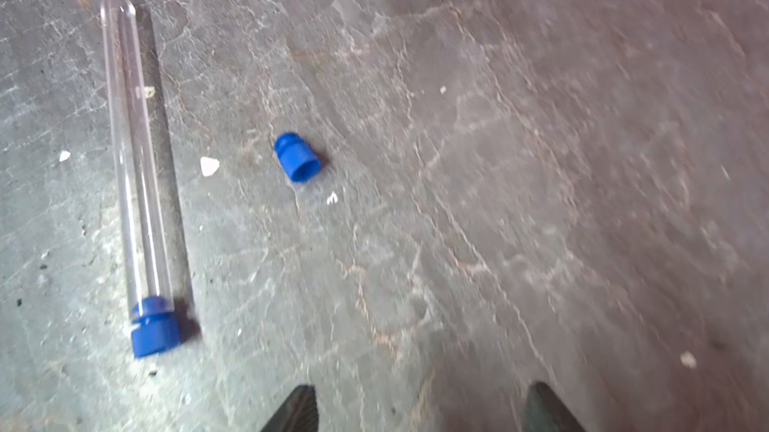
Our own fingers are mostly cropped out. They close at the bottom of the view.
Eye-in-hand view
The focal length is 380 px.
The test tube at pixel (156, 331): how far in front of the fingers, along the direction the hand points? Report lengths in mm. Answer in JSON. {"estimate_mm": 45}
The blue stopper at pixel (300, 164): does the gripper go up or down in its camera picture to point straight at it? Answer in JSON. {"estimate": "up"}
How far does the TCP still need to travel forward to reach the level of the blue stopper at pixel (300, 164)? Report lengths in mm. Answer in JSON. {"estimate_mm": 97}
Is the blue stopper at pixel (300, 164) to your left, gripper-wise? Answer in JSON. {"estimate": true}
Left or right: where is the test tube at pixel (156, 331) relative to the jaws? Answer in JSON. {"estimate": "left"}
